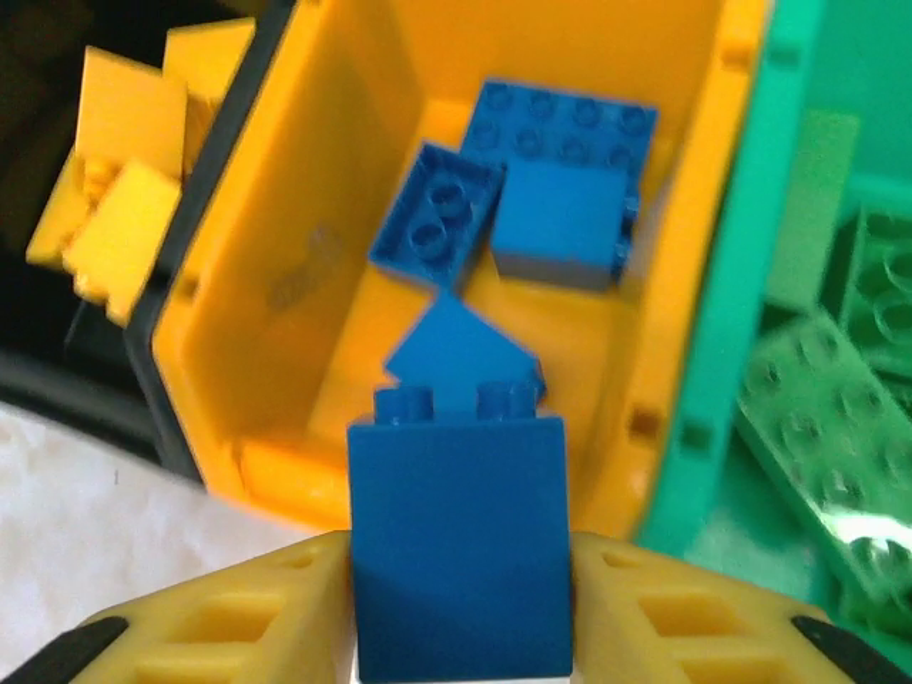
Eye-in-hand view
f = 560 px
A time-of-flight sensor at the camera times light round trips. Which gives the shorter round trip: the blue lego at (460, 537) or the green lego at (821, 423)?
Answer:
the blue lego
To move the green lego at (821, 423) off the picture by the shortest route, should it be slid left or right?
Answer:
right
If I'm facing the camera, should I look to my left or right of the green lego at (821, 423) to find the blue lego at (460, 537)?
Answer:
right
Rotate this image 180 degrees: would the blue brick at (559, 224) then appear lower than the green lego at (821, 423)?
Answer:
yes
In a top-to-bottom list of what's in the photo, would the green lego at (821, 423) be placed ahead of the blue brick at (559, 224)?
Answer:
no
